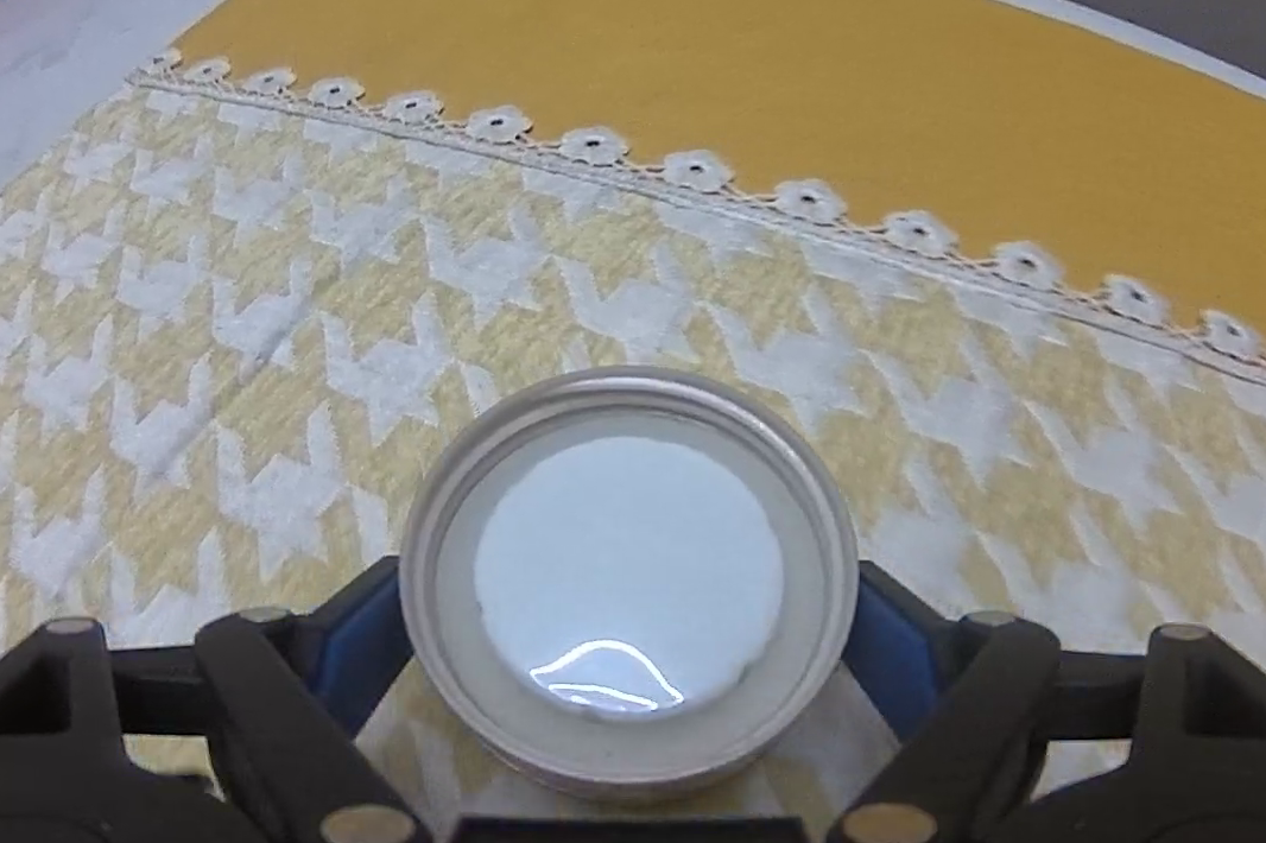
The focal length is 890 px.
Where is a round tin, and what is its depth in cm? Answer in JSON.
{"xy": [733, 654], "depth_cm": 11.9}
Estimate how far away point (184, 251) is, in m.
0.256
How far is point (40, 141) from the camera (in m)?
0.305
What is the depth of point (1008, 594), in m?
0.184
